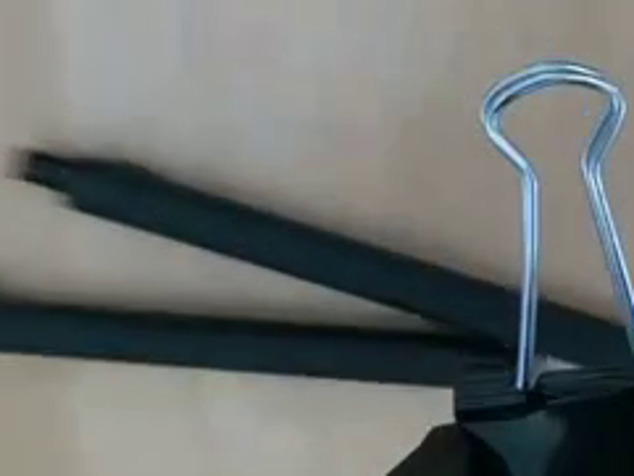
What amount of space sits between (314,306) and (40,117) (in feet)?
0.19

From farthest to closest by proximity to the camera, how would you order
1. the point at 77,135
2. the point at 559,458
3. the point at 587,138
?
the point at 77,135, the point at 587,138, the point at 559,458

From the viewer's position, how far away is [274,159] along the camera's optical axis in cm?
15.7

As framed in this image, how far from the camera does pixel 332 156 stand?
0.507 feet

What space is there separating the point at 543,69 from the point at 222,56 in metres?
0.06

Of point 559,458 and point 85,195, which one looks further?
point 85,195

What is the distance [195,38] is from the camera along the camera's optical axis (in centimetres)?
15.5

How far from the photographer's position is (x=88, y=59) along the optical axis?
16.0 centimetres

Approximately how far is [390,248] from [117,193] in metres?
0.05

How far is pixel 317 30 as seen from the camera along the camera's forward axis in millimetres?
150

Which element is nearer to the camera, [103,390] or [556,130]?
[556,130]

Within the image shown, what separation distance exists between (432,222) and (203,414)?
0.195ft

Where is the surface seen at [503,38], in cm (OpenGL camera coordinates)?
(3.1, 3.4, -14.3)

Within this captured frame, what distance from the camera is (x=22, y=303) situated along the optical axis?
174 millimetres

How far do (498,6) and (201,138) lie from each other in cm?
5.7

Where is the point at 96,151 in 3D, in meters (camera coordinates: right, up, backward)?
(-0.037, 0.015, -0.164)

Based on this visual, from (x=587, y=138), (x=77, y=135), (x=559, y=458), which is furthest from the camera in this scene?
(x=77, y=135)

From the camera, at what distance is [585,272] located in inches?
5.85

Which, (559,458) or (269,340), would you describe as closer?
(559,458)

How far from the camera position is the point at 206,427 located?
173 millimetres

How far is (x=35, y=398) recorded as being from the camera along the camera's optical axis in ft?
0.59

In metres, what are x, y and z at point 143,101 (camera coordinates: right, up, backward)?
(-0.029, 0.023, -0.160)
